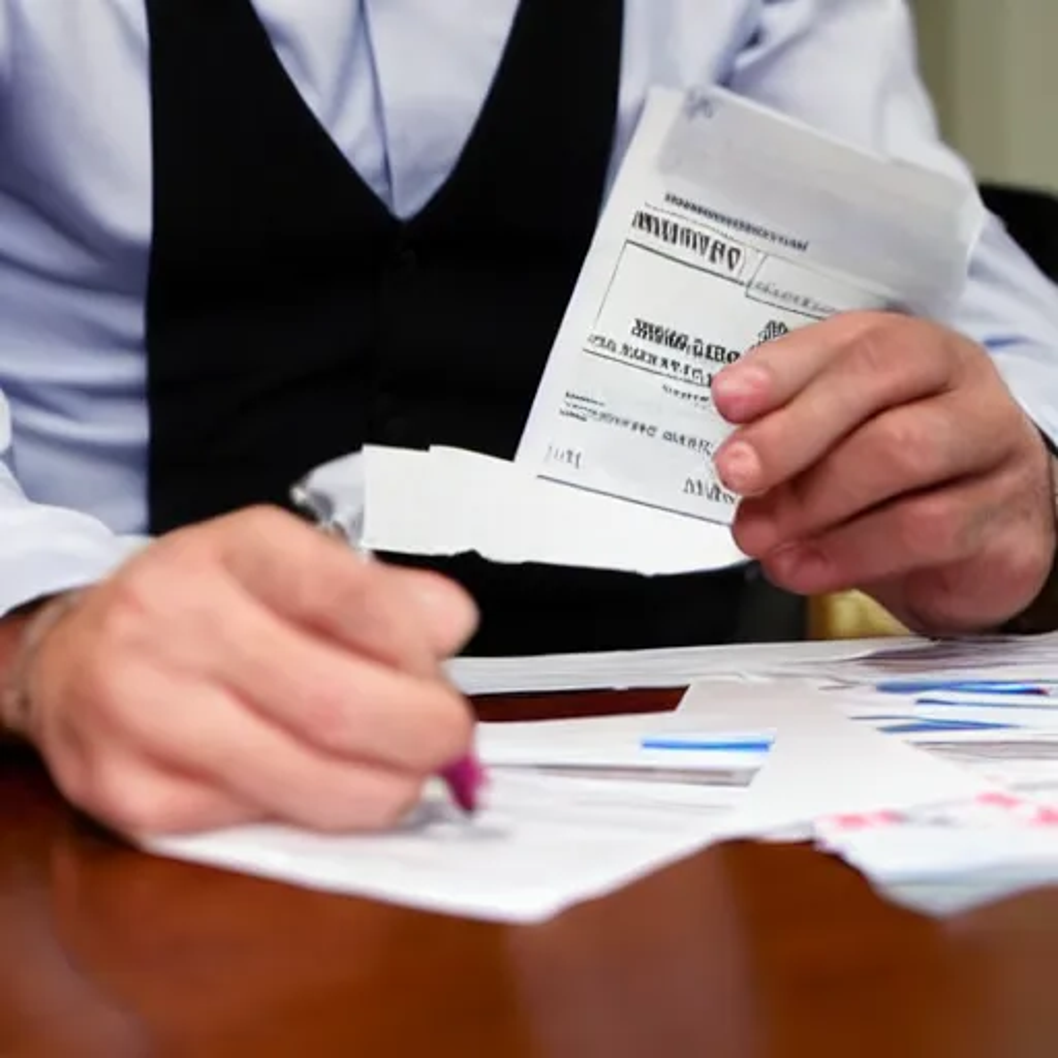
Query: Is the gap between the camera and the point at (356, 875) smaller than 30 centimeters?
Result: No.
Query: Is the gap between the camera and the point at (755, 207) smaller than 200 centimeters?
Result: Yes.
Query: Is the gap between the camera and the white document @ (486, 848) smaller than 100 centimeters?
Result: Yes.
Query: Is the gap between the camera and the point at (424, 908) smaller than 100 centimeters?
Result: Yes.
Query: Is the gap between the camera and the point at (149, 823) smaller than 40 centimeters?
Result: No.
